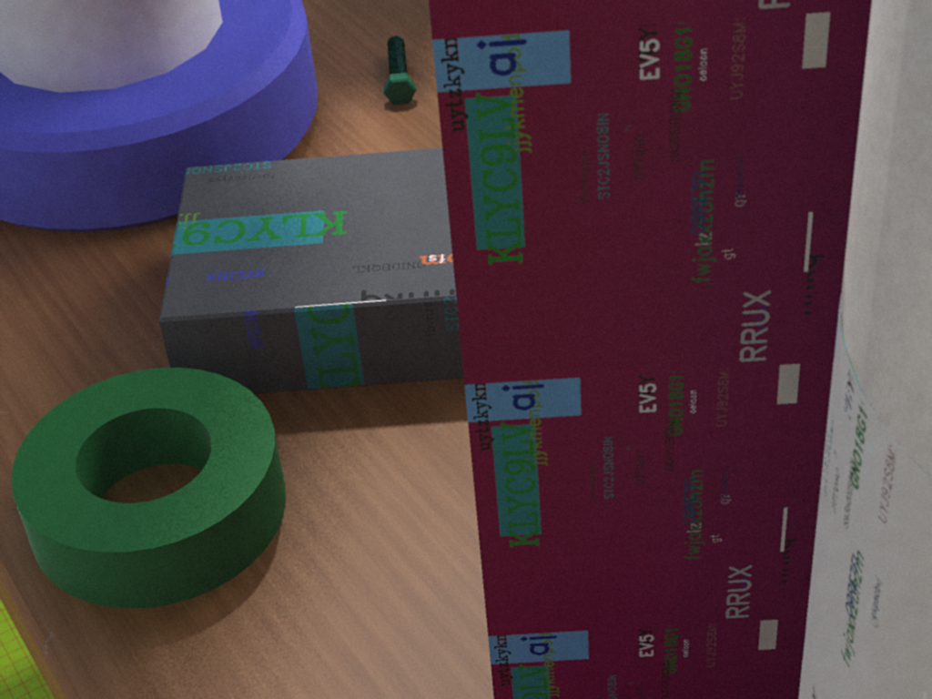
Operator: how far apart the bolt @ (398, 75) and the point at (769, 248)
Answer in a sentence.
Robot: A straight line from the bolt @ (398, 75) to the point at (769, 248) would be 302 millimetres long.
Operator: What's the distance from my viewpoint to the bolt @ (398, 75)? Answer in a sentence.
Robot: The bolt @ (398, 75) has a depth from the camera of 519 millimetres.
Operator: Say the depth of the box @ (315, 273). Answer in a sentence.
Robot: From the viewpoint of this photo, the box @ (315, 273) is 412 millimetres away.
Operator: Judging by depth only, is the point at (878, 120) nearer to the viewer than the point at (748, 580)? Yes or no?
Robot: yes
